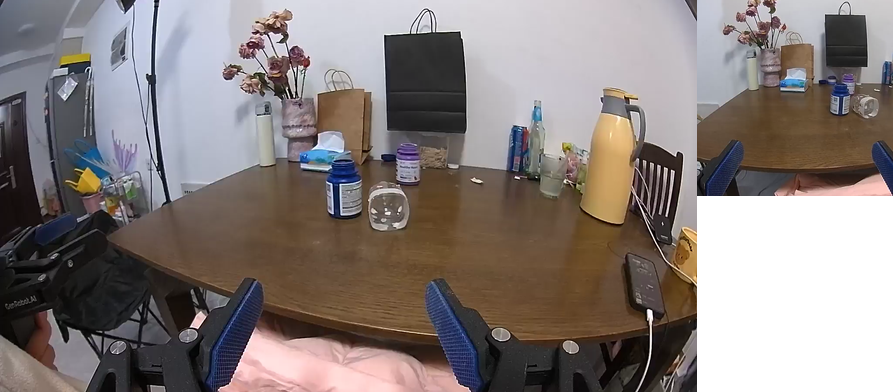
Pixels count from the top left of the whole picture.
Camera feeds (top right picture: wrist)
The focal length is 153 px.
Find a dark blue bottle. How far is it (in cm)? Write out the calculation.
Pixel: (840, 99)
Edges: (830, 98), (850, 100)
Apparent span = √((850 − 830)² + (100 − 98)²) = 20 px
Real span ≈ 6.4 cm
Depth = focal length × real span / apparent span = 153 × 6.4 / 20 = 49.0 cm
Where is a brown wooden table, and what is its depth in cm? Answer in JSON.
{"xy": [783, 132], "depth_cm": 39.4}
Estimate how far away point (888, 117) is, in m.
0.46
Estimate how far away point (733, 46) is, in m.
0.96
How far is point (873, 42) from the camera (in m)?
0.95
